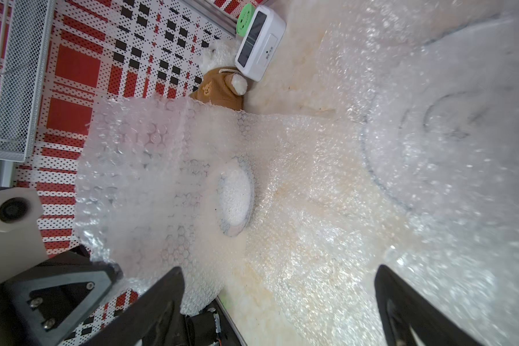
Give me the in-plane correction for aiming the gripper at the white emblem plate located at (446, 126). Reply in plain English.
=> 17.2 cm to the right and 3.9 cm up to line up with the white emblem plate located at (446, 126).
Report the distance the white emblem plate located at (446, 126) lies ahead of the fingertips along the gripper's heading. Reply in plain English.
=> That'd be 13.1 cm.
